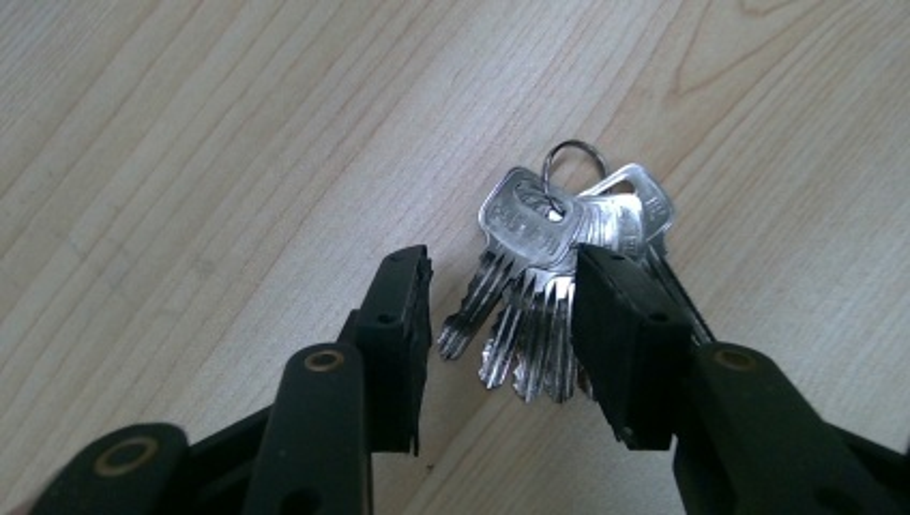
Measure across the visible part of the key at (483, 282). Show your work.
Actual span ≈ 5.0 cm
Endpoints: (438, 343), (555, 186)
Span in the image = √((555 - 438)² + (343 - 186)²) = 196 px
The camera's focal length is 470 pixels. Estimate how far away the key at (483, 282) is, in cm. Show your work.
Depth = focal length × actual span / span in the image = 470 × 5.0 / 196 = 12.0 cm
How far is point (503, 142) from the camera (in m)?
0.122
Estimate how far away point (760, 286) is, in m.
0.116
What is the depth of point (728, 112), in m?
0.119
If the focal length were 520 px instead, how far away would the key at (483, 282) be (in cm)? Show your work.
Depth = focal length × actual span / span in the image = 520 × 5.0 / 196 = 13.3 cm
